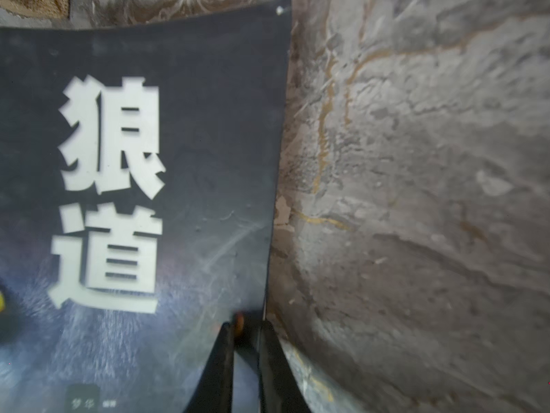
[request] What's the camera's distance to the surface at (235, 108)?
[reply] Approximately 93 millimeters.
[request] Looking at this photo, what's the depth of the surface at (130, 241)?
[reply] Approximately 95 millimeters.
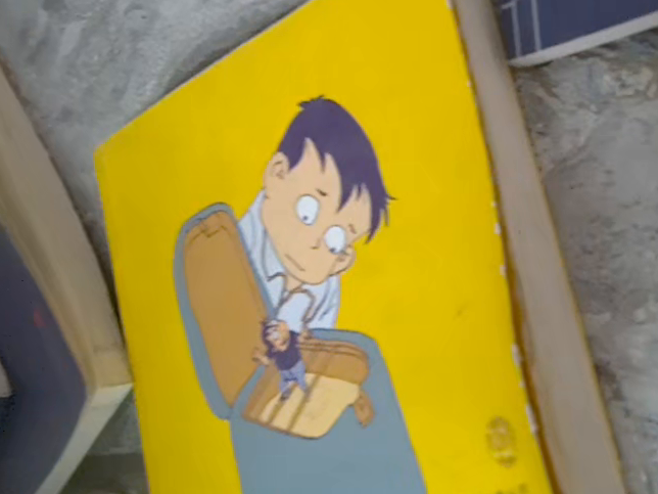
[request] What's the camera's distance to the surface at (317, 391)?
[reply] Approximately 186 millimeters.
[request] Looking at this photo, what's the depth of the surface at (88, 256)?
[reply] Approximately 266 millimeters.
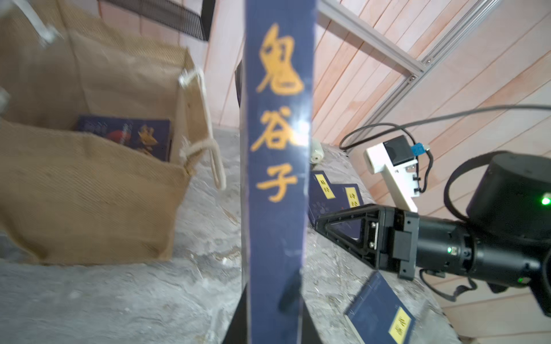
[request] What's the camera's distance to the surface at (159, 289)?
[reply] Approximately 311 millimeters.
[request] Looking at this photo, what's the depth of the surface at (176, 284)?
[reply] Approximately 323 millimeters.
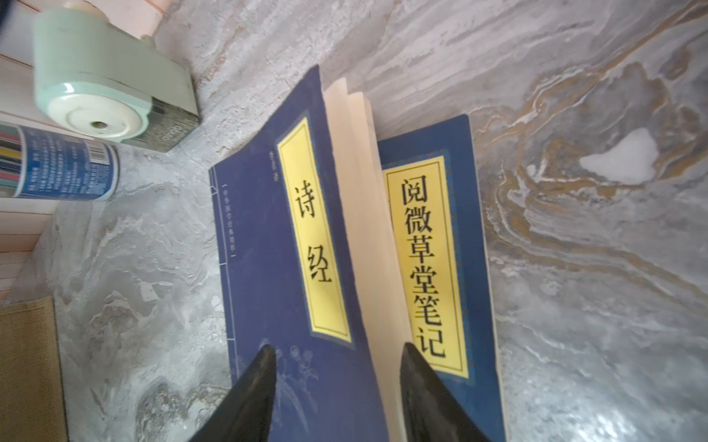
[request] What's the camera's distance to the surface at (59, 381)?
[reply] Approximately 371 millimeters.
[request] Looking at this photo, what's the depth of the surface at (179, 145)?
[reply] Approximately 234 millimeters.
